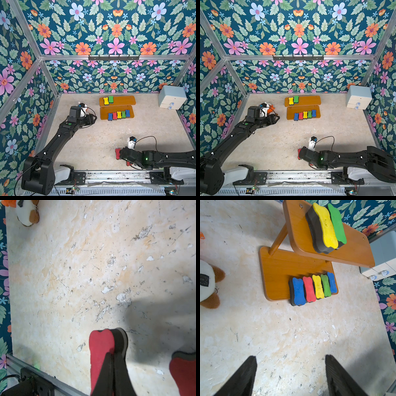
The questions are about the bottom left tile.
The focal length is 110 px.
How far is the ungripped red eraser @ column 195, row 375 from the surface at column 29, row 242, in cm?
approx. 46.0 centimetres
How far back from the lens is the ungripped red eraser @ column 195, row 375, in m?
approx. 0.082 metres
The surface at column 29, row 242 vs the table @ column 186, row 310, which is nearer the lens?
the table @ column 186, row 310
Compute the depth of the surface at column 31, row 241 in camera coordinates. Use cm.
approx. 35.1 centimetres
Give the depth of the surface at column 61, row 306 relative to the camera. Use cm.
approx. 24.9 centimetres
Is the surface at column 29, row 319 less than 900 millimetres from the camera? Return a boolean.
true
